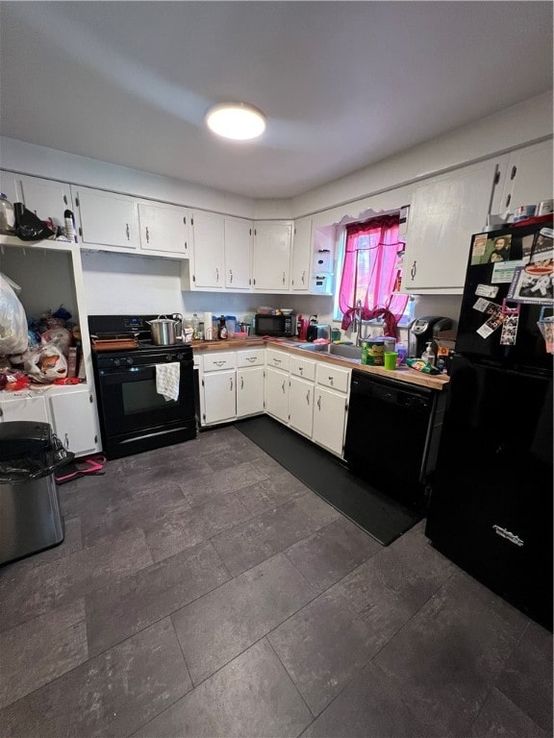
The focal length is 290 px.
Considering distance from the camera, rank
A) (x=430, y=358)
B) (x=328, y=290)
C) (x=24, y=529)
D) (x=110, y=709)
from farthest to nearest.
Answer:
(x=328, y=290)
(x=430, y=358)
(x=24, y=529)
(x=110, y=709)

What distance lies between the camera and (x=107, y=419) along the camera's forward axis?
2422mm

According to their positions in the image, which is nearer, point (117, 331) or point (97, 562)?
point (97, 562)

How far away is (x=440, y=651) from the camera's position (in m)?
1.20

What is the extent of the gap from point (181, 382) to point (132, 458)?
76 centimetres

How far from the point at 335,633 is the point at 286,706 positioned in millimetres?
319

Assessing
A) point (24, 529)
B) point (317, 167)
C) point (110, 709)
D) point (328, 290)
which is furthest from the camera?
point (328, 290)

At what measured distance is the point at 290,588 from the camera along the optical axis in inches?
57.0

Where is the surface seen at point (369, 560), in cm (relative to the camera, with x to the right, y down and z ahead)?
(51, 105, 161)

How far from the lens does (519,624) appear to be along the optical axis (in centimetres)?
131

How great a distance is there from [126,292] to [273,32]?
7.74 ft

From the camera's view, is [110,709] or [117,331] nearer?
[110,709]

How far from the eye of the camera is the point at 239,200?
312 centimetres

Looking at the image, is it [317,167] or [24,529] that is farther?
[317,167]

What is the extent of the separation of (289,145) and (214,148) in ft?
1.81

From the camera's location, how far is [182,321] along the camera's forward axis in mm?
3061

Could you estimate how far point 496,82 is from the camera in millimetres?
1432

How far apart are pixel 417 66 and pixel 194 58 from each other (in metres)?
1.02

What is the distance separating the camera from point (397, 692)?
107cm

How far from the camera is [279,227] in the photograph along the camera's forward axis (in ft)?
10.6

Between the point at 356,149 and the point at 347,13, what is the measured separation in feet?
3.53

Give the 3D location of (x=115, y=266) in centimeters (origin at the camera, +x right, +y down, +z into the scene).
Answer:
(-156, -99, 284)

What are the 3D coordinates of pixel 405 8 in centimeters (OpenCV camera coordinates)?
(47, -133, 108)
